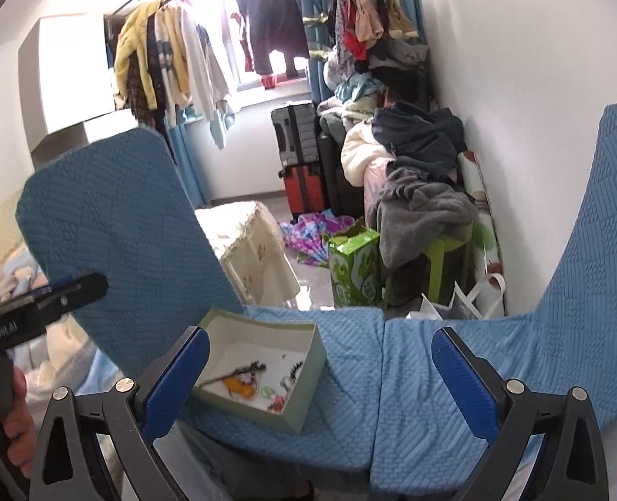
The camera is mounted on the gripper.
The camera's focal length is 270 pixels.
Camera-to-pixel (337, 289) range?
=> The camera is 41.3 in from pixel (337, 289).
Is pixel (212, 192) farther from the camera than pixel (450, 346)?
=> Yes
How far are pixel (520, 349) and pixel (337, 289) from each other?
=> I get 28.7 in.
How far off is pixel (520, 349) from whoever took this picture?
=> The depth is 15.6 in.
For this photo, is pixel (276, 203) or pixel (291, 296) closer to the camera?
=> Pixel (291, 296).
